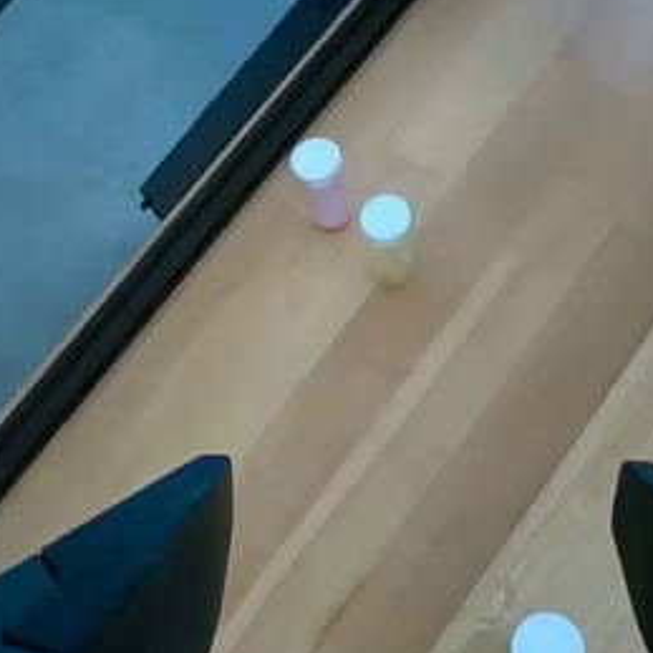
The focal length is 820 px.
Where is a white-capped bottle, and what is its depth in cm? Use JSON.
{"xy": [550, 651], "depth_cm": 29.9}
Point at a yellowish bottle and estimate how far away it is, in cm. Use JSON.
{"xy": [387, 238], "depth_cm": 41.8}
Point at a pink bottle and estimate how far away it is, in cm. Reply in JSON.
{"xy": [323, 180], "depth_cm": 43.8}
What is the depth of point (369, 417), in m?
0.449
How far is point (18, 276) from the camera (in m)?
1.482
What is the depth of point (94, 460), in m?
0.459
